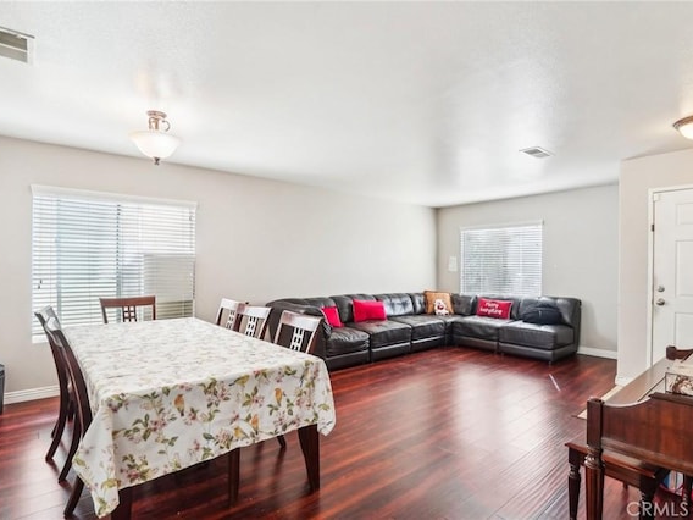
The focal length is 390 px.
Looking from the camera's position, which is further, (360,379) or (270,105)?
(360,379)

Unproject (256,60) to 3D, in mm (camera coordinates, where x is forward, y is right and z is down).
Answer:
(2159, -497, -1110)

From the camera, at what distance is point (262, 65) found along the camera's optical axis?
2.21 m

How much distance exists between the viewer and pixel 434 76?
7.57 feet

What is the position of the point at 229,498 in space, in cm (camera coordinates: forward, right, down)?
(205, -61, 126)

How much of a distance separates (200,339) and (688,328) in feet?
14.5

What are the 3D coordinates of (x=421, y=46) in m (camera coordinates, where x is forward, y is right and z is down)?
(1.99, 0.39, -1.10)

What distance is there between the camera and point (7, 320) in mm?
3565

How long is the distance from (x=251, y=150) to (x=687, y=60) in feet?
11.0

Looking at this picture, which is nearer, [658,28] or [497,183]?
[658,28]

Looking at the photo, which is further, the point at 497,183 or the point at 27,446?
the point at 497,183

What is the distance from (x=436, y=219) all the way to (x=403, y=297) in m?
1.95

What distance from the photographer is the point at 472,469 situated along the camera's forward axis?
2417 millimetres

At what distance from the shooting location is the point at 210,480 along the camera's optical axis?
2311 millimetres

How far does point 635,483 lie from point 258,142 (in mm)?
3522

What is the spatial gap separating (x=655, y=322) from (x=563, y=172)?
6.34 ft

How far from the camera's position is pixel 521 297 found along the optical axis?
6103mm

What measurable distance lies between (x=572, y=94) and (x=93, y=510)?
147 inches

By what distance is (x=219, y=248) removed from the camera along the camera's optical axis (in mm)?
4753

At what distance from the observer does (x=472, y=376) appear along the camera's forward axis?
4430mm

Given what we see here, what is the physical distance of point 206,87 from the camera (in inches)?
98.3

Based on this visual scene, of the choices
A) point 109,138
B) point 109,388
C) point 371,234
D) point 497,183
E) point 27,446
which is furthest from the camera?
point 371,234

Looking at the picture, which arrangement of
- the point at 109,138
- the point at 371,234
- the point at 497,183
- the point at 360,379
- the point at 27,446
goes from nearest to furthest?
the point at 27,446, the point at 109,138, the point at 360,379, the point at 497,183, the point at 371,234
